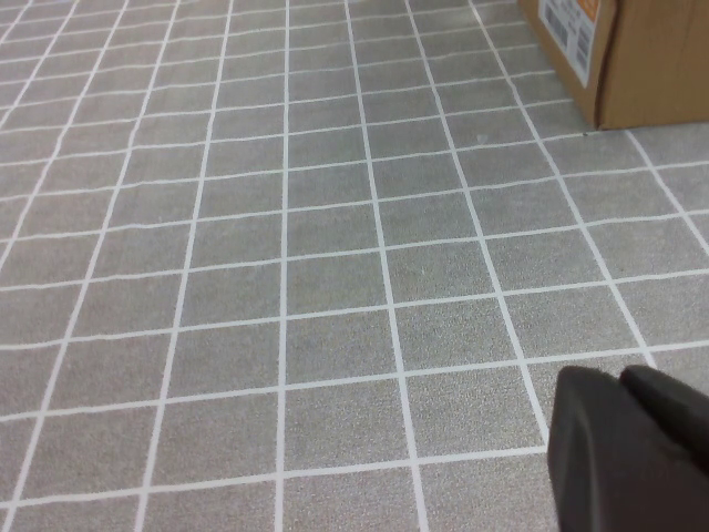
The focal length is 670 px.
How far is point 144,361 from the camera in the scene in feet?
0.958

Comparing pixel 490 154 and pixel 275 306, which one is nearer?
pixel 275 306

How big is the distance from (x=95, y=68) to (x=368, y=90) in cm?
21.3

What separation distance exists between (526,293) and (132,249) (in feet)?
0.650

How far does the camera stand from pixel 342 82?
0.455m

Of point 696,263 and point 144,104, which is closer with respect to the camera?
point 696,263

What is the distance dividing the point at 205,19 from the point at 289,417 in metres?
0.404

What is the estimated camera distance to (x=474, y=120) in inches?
15.96

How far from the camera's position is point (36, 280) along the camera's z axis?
0.338 m

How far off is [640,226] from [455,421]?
0.473 ft

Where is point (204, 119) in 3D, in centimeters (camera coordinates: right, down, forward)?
(-9.5, -10.5, 43.7)

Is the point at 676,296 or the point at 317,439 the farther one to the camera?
the point at 676,296

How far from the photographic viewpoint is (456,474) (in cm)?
24.0

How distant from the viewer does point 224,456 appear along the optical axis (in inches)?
10.01

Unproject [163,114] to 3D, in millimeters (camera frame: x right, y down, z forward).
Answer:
(-123, -110, 446)

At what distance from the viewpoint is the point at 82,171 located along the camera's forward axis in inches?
15.99

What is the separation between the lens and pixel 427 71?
0.455 metres
